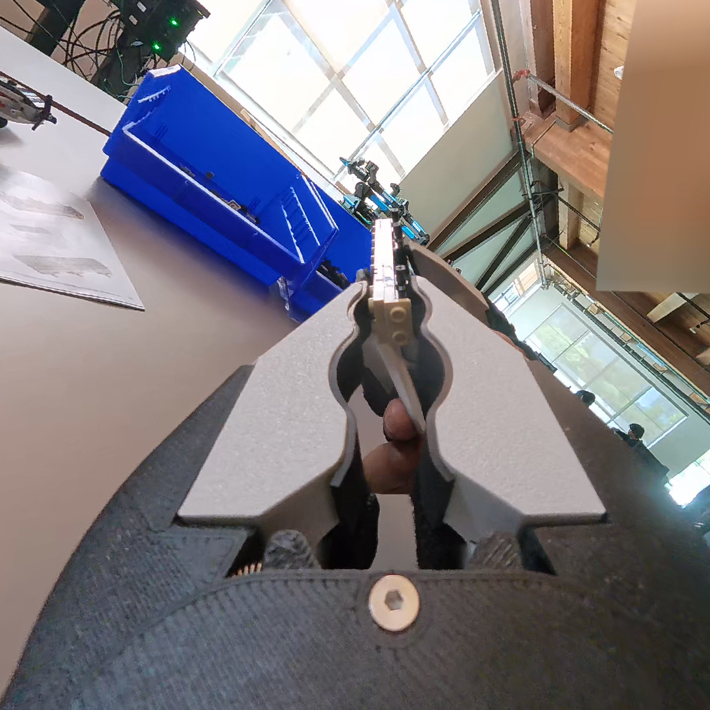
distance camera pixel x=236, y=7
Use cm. 245.8 centimeters
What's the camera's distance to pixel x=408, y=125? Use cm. 401.2 centimeters
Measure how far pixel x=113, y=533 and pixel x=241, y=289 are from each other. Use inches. 14.9 inches
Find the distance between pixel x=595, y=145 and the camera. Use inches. 177.4 inches
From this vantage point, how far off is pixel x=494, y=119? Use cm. 463.5 centimeters
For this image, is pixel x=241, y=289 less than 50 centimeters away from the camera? yes
